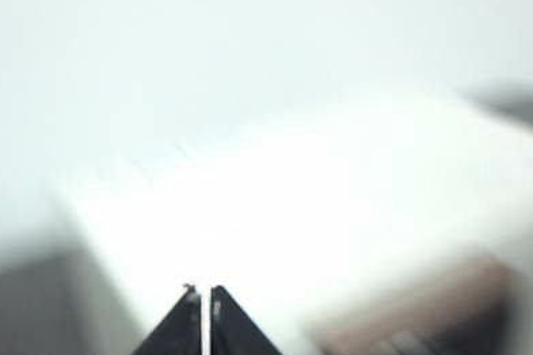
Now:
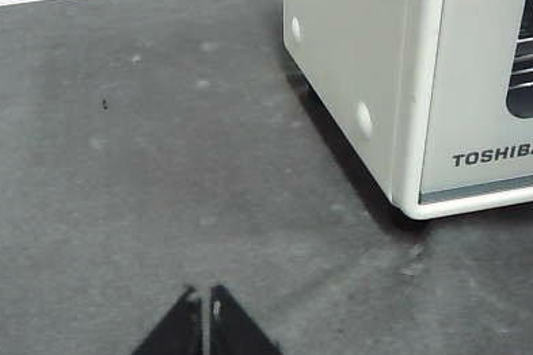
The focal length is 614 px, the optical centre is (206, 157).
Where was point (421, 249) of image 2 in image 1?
out of view
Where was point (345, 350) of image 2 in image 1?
out of view
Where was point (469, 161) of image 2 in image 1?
out of view
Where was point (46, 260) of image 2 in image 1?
out of view
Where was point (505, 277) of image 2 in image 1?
out of view
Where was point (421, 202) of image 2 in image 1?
out of view
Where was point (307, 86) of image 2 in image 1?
out of view
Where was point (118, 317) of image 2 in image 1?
out of view
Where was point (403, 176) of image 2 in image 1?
out of view
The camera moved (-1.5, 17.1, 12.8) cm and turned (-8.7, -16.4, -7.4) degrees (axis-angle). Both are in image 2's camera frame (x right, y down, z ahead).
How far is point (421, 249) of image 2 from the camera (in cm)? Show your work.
In image 1: out of view, so can't triangulate
Depth ≈ 30.2 cm
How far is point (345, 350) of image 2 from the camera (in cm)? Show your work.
In image 1: out of view, so can't triangulate
Depth ≈ 25.7 cm
